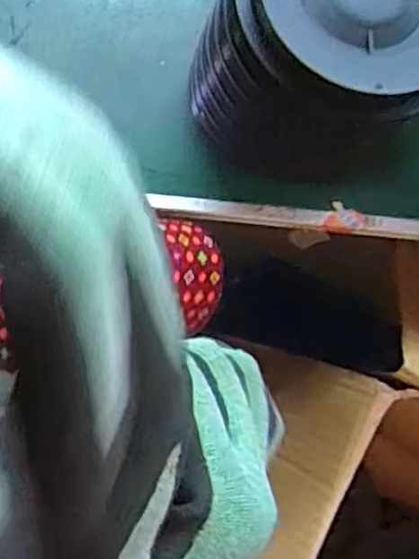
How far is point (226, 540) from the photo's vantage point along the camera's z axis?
193 millimetres

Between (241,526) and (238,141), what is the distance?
283 mm

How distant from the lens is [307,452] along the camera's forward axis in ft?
1.557

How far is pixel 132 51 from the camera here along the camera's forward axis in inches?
16.57

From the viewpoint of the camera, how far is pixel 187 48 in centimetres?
42.7

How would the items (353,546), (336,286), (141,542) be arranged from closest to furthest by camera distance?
(141,542) < (353,546) < (336,286)

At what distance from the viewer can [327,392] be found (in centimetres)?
48.8

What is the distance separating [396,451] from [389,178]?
0.517m

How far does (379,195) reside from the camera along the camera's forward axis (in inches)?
17.02

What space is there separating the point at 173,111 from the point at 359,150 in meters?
0.125

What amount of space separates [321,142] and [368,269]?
392 mm

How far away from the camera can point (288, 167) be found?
429mm

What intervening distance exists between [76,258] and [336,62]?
23.0cm

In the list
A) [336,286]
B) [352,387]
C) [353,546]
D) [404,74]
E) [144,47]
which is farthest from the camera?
[336,286]

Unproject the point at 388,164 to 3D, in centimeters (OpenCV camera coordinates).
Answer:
(11.6, -7.7, 43.3)

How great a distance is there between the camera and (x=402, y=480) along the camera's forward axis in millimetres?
863

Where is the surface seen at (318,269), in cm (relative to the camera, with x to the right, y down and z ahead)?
(13.0, -1.7, 82.0)

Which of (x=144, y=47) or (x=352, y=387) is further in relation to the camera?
(x=352, y=387)

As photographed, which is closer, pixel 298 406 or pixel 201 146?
pixel 201 146

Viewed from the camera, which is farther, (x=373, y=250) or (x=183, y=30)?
(x=373, y=250)

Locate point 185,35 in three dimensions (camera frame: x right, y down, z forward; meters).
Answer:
(-0.015, -0.168, 0.427)

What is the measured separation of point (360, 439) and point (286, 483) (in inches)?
2.27

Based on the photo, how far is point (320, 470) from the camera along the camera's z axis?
461 mm
